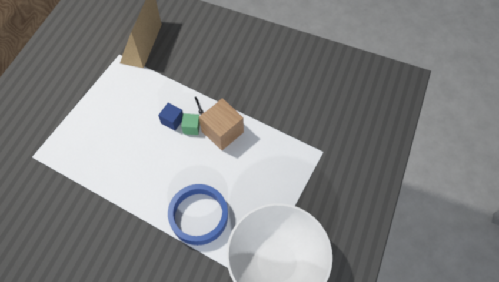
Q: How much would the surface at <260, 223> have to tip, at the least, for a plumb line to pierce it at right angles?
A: 55°
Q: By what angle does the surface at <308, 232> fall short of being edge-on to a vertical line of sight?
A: 32°
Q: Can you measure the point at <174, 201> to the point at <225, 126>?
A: 5.7 inches
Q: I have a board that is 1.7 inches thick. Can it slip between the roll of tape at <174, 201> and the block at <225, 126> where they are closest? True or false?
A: true
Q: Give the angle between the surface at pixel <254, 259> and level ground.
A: 11°
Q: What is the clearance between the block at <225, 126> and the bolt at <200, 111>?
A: 1.0 inches
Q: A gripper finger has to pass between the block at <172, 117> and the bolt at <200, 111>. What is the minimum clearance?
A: 1.0 inches
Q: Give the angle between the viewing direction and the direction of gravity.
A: 27°
